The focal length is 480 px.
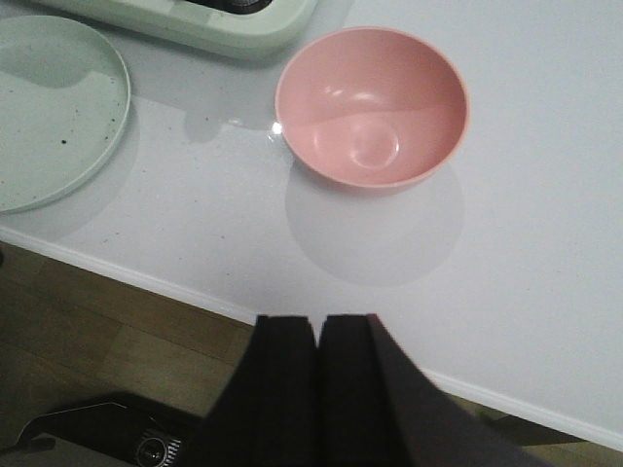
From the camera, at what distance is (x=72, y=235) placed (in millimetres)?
357

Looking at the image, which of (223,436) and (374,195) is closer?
(223,436)

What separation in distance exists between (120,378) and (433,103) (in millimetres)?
978

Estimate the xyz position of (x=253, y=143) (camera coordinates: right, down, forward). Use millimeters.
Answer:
(-45, -64, 391)

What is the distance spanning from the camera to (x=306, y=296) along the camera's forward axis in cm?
34.2

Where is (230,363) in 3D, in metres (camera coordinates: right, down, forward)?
(-0.177, 0.320, 1.088)

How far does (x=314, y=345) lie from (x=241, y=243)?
0.858 feet

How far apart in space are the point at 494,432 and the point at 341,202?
0.999 ft

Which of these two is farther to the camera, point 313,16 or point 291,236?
point 313,16

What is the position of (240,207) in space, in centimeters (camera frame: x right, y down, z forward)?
(-5.2, -1.1, 36.8)

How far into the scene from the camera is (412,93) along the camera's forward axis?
1.229ft

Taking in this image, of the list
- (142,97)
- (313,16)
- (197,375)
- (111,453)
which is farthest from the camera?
(197,375)

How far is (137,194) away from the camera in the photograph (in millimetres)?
371

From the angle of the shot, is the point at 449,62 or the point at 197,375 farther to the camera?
the point at 197,375

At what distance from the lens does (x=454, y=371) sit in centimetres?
32.3

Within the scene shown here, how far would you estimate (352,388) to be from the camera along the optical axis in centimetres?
8.5

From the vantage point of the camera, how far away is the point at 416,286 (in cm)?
34.5

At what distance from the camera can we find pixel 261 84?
41.3 centimetres

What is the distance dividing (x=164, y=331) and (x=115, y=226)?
817 millimetres

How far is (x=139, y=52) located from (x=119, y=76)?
0.036 meters

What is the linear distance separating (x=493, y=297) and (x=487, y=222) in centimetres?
5.7

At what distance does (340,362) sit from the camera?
0.093 meters

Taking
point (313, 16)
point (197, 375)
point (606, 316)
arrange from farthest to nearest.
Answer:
point (197, 375), point (313, 16), point (606, 316)
